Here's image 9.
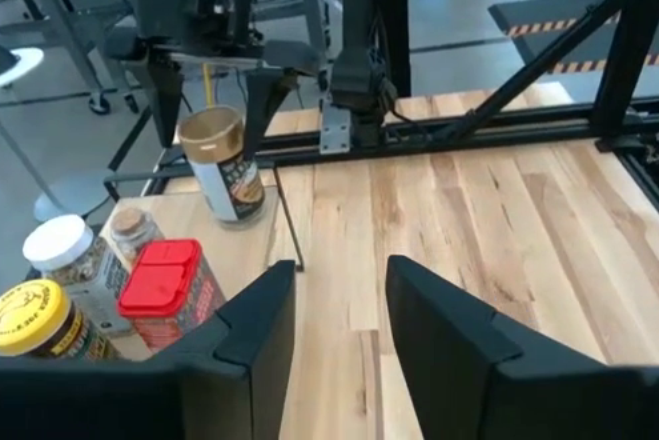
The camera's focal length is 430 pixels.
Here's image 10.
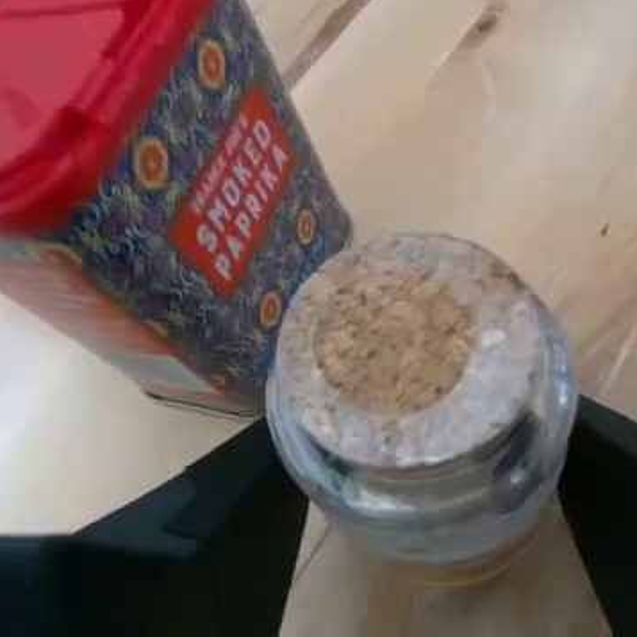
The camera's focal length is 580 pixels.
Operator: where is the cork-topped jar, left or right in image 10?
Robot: right
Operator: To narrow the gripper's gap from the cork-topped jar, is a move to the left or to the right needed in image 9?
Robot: left
